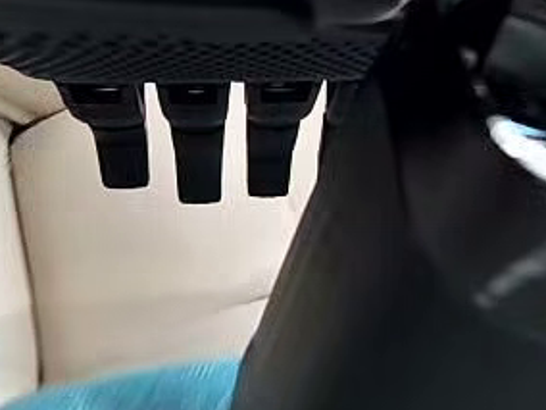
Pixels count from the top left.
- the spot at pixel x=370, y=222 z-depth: 6 cm
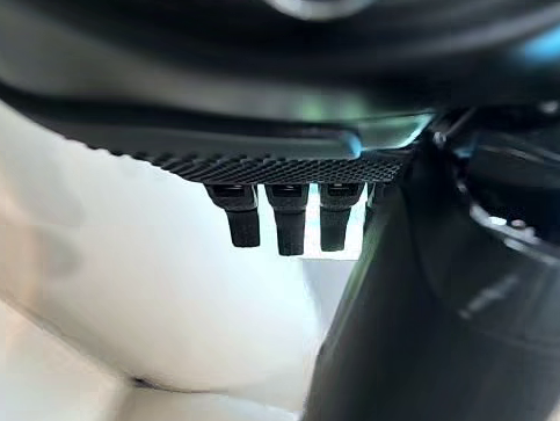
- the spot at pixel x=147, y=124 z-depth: 7 cm
